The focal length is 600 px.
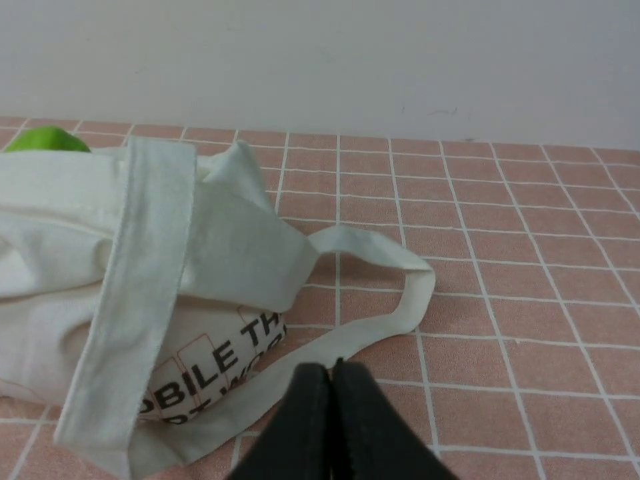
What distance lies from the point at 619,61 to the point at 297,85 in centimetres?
27.6

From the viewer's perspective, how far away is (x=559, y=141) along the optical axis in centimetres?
58.6

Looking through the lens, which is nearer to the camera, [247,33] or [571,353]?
[571,353]

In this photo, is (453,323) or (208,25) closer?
(453,323)

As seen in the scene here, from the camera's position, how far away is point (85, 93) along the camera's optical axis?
0.54 m

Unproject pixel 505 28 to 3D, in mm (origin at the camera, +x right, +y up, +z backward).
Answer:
(153, 175, -508)

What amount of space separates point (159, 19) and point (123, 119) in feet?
0.35

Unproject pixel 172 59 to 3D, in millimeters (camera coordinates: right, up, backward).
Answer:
(-128, 157, -523)

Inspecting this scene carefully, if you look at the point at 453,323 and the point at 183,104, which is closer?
the point at 453,323

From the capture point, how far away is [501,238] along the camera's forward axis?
449 mm

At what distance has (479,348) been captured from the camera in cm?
35.3

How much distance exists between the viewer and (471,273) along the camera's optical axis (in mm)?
410

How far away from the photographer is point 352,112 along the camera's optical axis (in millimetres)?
562

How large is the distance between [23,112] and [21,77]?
0.04 meters

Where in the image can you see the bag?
(5, 267)

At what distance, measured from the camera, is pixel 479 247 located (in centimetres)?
43.8

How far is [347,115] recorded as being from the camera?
56.4cm

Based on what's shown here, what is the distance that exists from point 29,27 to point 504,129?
0.43 meters
